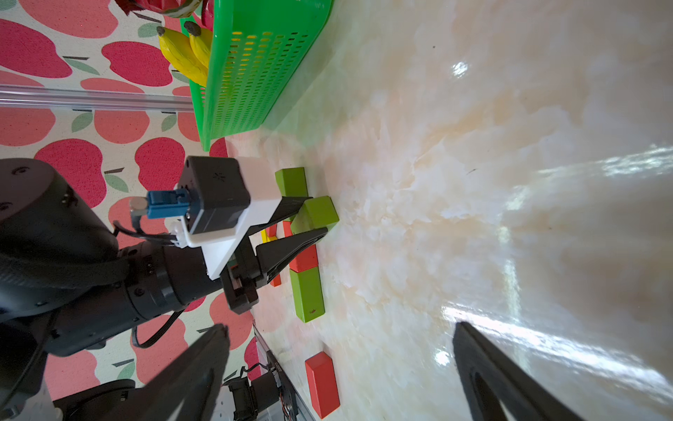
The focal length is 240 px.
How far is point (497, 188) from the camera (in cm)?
12.0
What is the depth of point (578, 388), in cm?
10.4
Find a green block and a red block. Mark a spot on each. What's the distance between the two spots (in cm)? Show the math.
Green block: pixel (307, 290), depth: about 29.5 cm
Red block: pixel (321, 376), depth: about 30.2 cm
Gap in the image plane: about 10.7 cm
Depth gap = 30.2 - 29.5 = 0.7 cm
Distance = sqrt(gap in the image plane^2 + depth gap^2) = sqrt(10.7^2 + 0.7^2) = 10.7 cm
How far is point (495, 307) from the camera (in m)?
0.128
